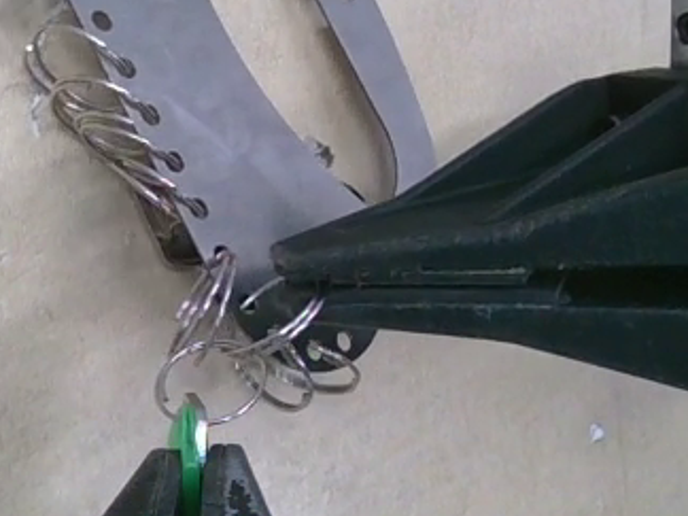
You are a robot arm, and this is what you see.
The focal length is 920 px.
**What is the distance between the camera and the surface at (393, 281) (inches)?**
It's about 6.1 in away.

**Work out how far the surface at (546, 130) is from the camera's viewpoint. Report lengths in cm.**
The depth is 18.4 cm.

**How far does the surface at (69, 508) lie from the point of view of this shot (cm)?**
Estimated at 17.6 cm.

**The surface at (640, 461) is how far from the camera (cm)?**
It's about 27.6 cm away.

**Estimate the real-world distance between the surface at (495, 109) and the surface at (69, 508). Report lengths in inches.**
My estimate is 6.1 in.

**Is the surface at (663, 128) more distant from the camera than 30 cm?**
no

